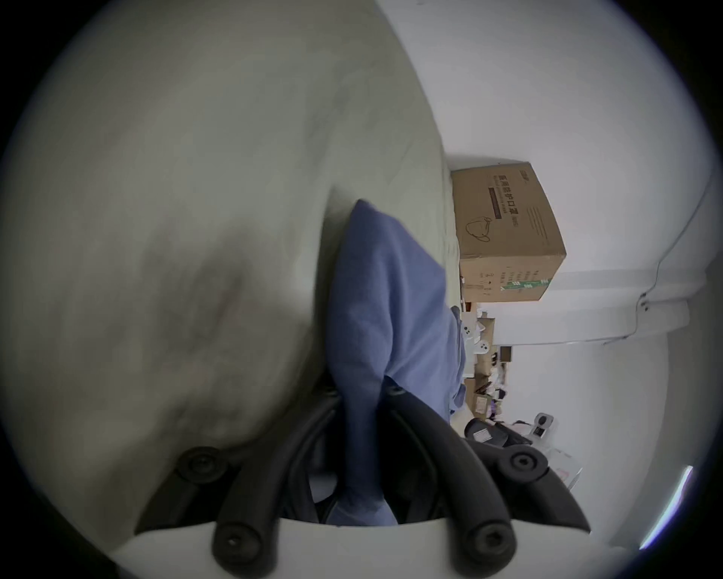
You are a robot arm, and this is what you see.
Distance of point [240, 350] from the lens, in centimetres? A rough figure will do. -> 6
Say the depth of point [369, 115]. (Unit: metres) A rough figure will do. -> 0.15
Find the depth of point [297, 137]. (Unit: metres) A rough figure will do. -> 0.08
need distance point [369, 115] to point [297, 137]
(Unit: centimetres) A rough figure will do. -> 11
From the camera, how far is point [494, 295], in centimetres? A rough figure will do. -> 102
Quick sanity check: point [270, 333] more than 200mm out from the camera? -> no
